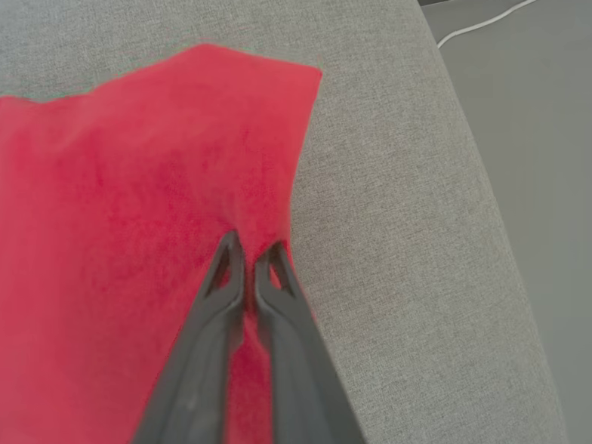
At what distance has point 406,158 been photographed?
0.865 ft

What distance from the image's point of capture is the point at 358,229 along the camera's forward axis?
0.813 ft

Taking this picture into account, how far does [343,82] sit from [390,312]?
162mm

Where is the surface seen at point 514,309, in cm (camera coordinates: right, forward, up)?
(14.9, 27.1, -6.0)

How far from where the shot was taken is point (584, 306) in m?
0.613

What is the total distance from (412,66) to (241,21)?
5.22 inches

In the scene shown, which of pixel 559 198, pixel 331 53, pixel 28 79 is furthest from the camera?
pixel 559 198

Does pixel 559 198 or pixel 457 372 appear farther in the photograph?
pixel 559 198

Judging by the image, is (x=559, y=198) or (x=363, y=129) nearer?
(x=363, y=129)

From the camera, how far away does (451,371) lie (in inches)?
10.06

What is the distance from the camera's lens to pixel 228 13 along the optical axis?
10.10 inches

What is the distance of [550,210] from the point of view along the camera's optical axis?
1.992ft

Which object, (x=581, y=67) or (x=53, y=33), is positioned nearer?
(x=53, y=33)

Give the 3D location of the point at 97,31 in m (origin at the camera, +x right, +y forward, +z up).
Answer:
(-0.138, 0.237, 0.132)

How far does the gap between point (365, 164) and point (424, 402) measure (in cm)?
15.8

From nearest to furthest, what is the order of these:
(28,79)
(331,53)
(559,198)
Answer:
(28,79) → (331,53) → (559,198)

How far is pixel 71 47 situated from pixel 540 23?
74.5 centimetres

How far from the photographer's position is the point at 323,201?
0.247 m

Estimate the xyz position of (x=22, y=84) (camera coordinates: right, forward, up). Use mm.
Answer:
(-180, 221, 90)

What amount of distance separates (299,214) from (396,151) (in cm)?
8.3

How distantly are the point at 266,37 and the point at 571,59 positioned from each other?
64.3 cm

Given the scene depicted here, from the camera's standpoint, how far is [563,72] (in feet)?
2.103

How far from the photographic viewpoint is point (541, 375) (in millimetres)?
274
